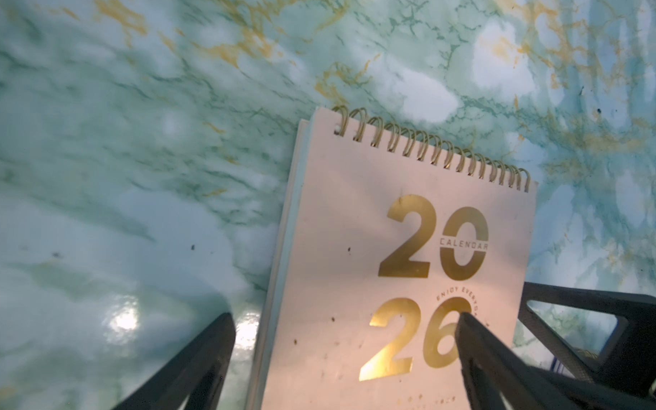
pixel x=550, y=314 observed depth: 7.9 in
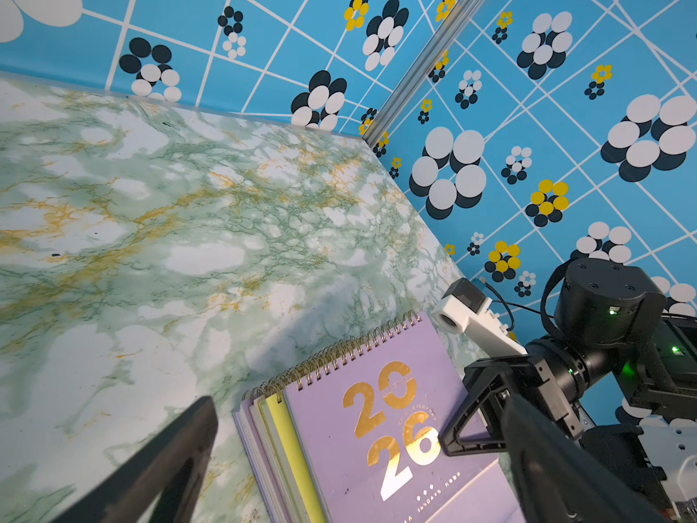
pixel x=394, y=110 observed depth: 32.5 in
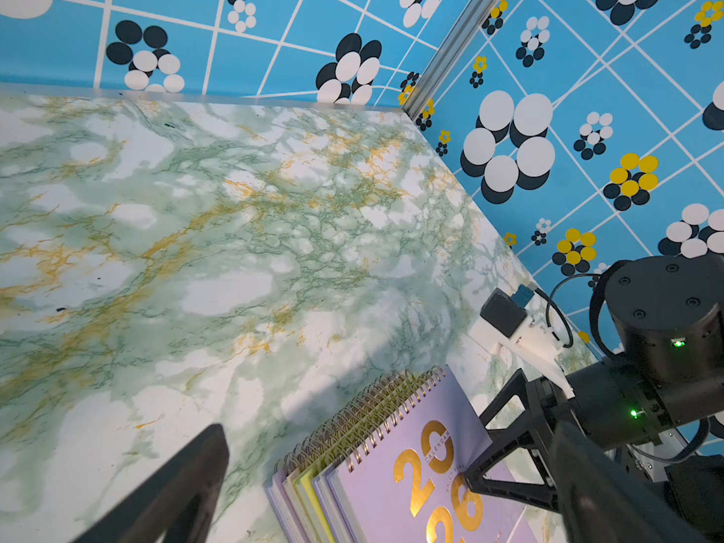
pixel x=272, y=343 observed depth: 12.9 in
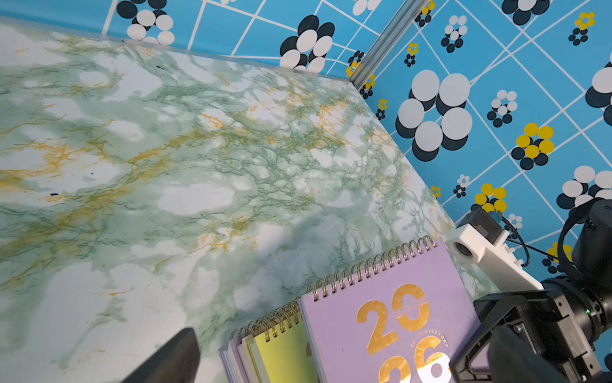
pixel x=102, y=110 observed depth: 14.1 in
